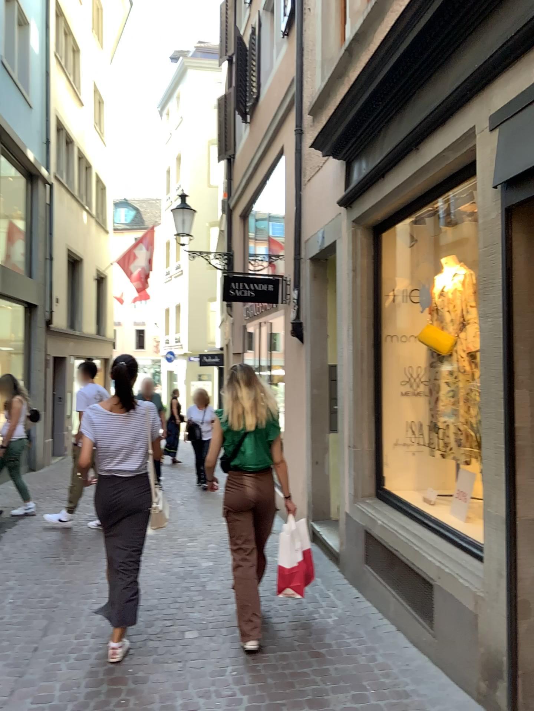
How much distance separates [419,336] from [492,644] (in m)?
2.16

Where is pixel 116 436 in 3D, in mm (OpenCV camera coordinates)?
(-850, 465, 3334)

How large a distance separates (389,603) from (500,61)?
296 centimetres

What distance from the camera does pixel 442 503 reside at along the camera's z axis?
404 centimetres

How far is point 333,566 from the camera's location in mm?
4750

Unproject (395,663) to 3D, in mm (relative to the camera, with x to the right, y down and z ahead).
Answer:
(655, 1605, 3066)

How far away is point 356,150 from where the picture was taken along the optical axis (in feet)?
13.4

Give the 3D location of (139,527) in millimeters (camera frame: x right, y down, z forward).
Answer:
(-728, 985, 3350)

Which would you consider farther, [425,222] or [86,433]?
[425,222]

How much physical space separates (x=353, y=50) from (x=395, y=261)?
1.50 meters

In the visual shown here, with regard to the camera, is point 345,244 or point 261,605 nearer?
point 261,605

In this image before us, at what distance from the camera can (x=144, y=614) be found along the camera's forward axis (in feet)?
12.5

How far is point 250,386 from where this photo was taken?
3566 mm

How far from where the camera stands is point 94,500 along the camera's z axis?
3.42 metres

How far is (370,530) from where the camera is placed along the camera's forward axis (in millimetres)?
3896

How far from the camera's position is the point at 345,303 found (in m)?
4.48

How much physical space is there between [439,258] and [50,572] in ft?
12.5

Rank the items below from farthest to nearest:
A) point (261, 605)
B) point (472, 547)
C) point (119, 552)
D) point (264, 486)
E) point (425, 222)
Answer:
point (425, 222) → point (261, 605) → point (264, 486) → point (119, 552) → point (472, 547)

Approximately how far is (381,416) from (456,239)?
4.73ft

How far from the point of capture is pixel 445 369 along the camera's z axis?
12.8 ft

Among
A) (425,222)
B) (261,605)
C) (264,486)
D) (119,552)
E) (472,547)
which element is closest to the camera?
(472,547)

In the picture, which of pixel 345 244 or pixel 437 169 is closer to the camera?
pixel 437 169

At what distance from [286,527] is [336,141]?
104 inches
